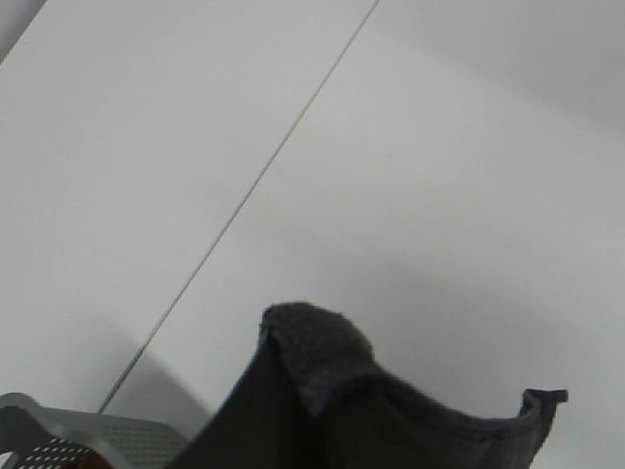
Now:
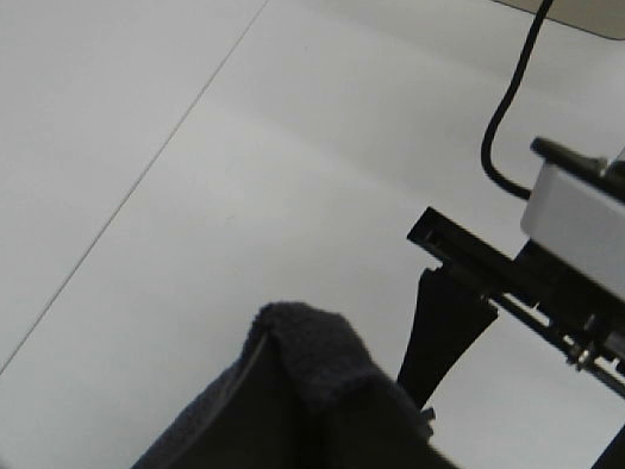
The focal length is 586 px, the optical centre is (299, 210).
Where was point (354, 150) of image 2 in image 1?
[530, 81]
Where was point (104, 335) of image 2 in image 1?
[267, 268]
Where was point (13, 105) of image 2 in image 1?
[181, 49]
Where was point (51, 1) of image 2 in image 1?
out of view
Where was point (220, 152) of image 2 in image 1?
[380, 89]
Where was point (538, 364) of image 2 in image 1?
out of view
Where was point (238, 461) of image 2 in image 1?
on the gripper
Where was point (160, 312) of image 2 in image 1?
[320, 249]
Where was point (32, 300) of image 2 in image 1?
[203, 233]
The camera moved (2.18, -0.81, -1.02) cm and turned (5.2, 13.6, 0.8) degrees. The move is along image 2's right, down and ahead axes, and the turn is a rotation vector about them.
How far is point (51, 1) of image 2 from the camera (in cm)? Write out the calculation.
Match in image 1: out of view, so can't triangulate
Depth by eye ≈ 84.7 cm
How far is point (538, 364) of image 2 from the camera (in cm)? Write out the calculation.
Match in image 1: out of view, so can't triangulate
Depth by eye ≈ 50.8 cm
